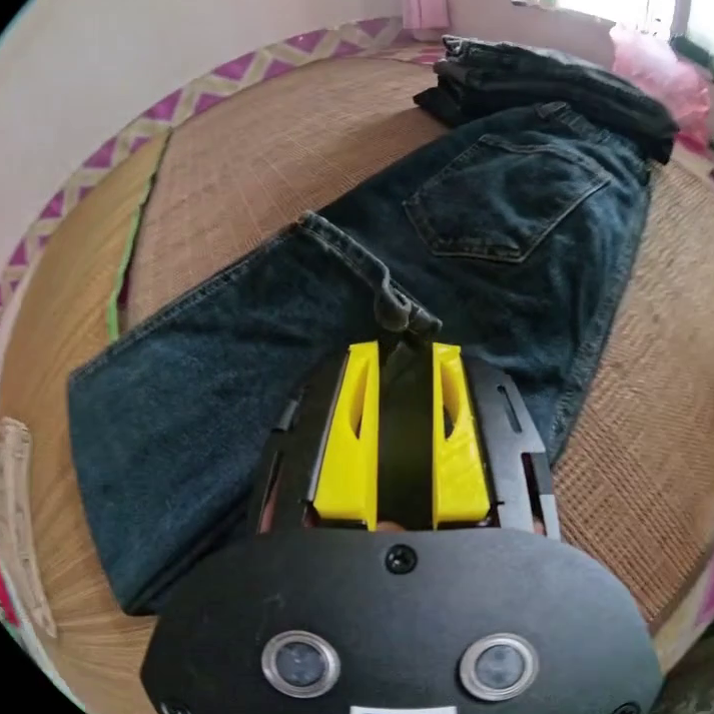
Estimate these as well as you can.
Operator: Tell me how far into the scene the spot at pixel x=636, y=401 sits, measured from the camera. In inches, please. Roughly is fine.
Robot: Looks like 6 inches.
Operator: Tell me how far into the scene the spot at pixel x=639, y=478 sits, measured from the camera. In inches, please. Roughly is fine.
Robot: Looks like 5 inches.
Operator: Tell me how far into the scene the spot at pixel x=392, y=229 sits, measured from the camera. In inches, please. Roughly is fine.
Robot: Looks like 10 inches.
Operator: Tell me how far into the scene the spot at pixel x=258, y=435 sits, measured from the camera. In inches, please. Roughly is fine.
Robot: Looks like 8 inches.
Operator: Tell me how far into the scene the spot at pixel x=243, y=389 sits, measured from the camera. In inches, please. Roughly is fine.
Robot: Looks like 9 inches.
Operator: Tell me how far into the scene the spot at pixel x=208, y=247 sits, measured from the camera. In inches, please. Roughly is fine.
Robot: Looks like 15 inches.
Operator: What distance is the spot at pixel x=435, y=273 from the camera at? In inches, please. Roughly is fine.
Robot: Its depth is about 9 inches.
